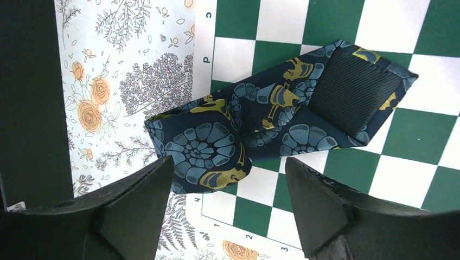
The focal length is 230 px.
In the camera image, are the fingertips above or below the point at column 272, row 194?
above
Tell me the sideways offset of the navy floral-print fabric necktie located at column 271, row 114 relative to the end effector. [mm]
34 to the right
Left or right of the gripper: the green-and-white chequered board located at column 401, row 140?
right
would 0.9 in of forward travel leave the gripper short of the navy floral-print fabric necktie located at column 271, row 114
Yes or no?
yes
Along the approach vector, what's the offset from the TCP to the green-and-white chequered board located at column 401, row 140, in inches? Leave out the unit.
1.0
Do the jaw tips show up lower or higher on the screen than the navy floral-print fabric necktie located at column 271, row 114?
lower
